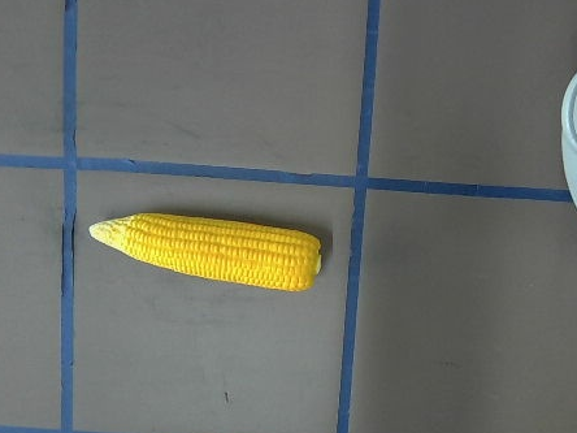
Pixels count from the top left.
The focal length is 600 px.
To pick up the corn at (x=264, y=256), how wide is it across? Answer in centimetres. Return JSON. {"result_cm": 4.6}
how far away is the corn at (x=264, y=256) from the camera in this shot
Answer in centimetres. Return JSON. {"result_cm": 46.0}
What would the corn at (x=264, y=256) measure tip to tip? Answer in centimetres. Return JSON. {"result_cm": 18.6}
